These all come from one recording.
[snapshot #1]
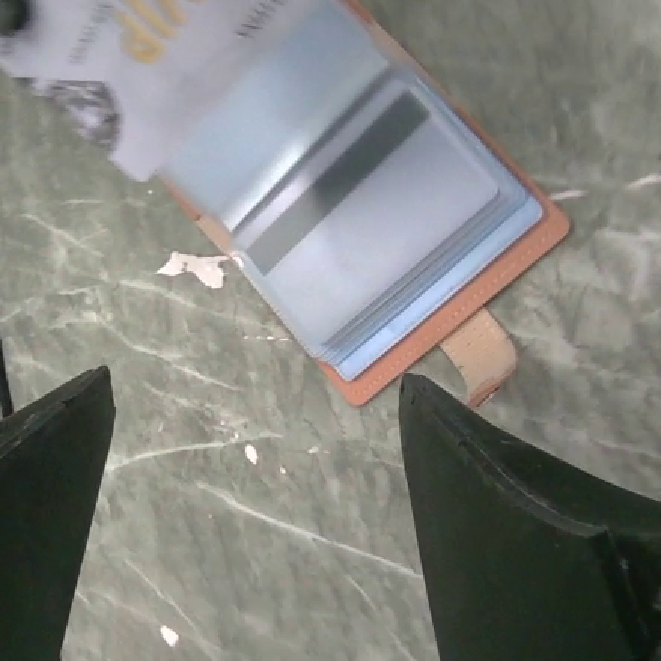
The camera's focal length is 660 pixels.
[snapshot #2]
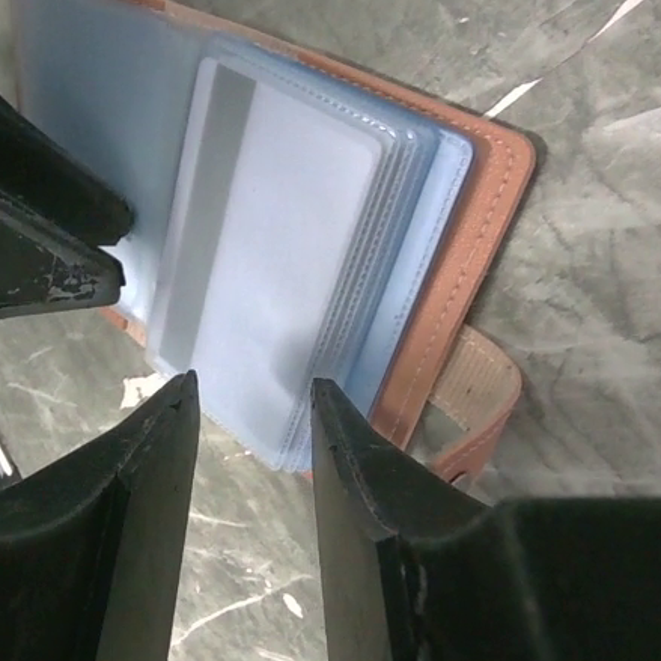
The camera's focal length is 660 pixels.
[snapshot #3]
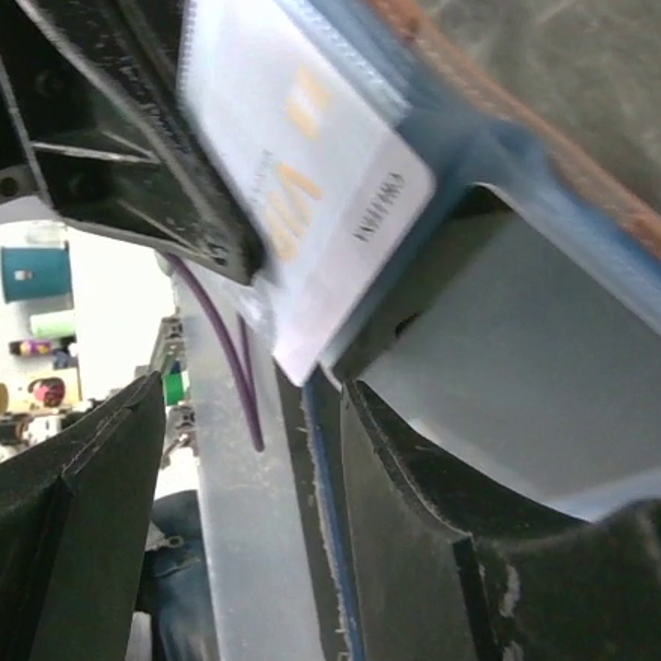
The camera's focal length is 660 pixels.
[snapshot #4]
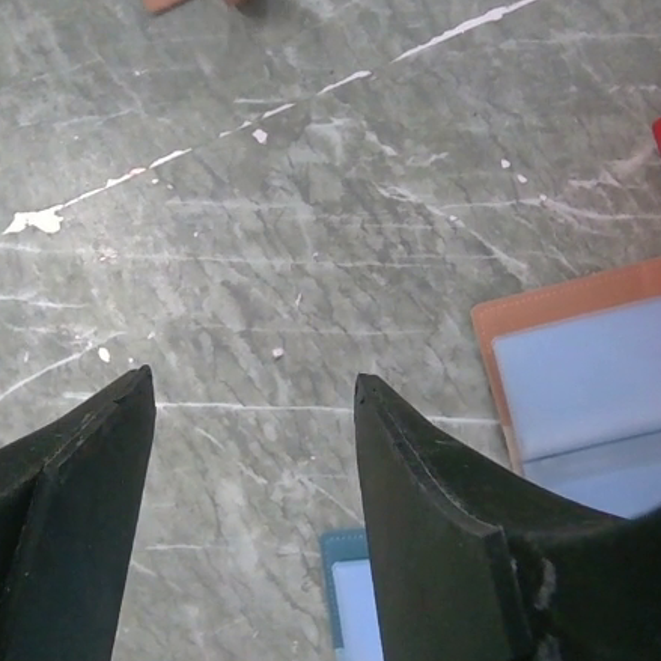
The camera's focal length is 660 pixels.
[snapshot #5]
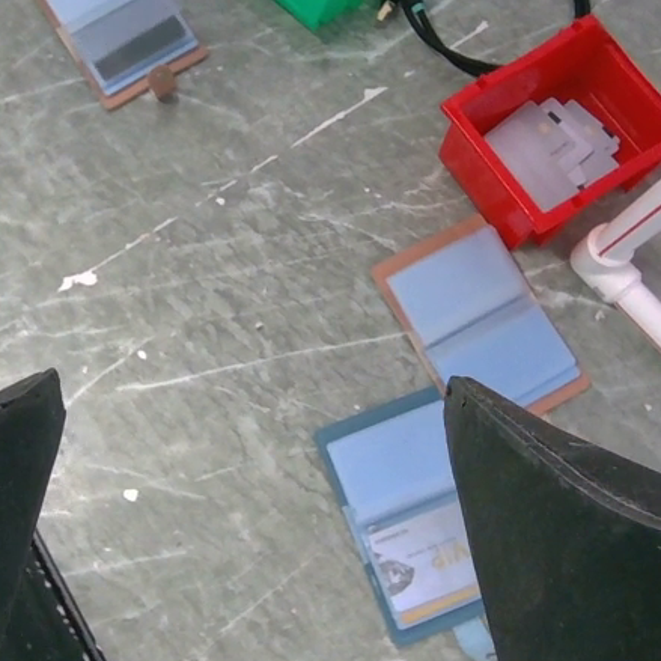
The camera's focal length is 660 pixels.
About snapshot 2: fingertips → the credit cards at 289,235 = 4 cm.
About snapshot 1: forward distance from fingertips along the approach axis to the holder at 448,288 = 7 cm.
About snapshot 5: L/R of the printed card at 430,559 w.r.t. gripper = Right.
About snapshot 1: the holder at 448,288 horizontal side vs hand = Right.
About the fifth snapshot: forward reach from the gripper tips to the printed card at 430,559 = 8 cm.
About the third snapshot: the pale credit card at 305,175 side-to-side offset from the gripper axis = Right 1 cm.
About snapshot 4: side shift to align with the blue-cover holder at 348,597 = Right 4 cm.
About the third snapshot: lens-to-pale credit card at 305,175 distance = 12 cm.
